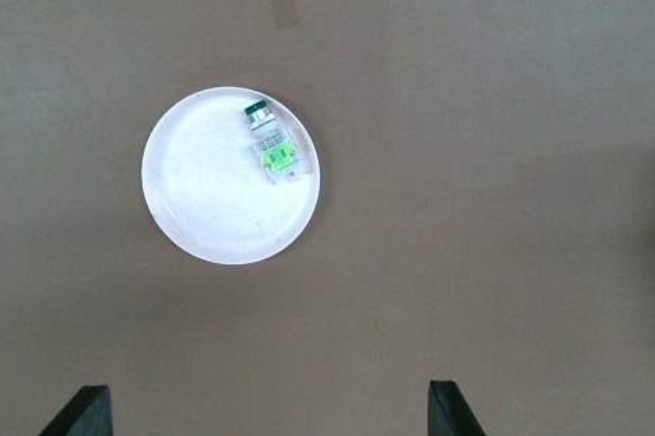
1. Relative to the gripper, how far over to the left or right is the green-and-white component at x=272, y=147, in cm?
2.5 cm to the left
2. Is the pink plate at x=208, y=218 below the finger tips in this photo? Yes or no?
no
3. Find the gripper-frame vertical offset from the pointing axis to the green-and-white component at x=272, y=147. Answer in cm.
7.3 cm up
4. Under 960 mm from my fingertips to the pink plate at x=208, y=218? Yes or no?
yes
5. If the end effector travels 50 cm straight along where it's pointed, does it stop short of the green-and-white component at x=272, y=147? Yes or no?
no
